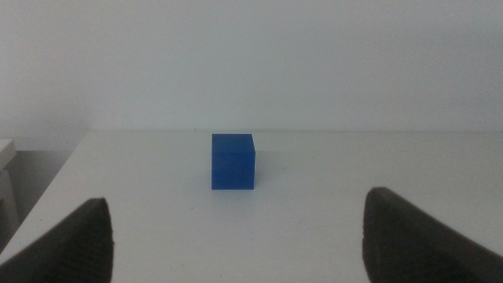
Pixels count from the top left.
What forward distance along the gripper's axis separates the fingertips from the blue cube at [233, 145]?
Approx. 13.5 inches

